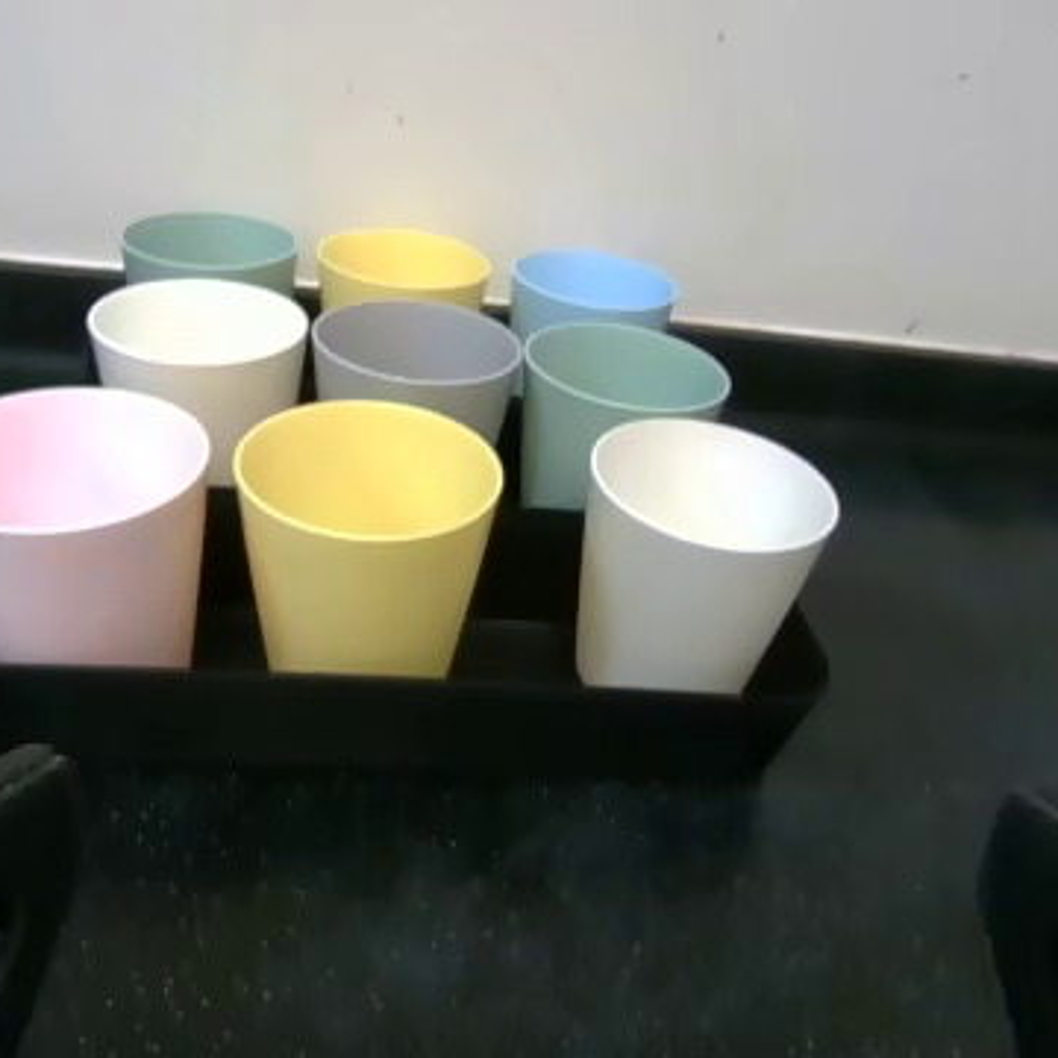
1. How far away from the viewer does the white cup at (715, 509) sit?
32.6 cm
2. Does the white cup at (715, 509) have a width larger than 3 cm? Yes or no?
Yes
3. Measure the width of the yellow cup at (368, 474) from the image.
6.7 cm
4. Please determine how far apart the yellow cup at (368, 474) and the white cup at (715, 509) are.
11.9 cm
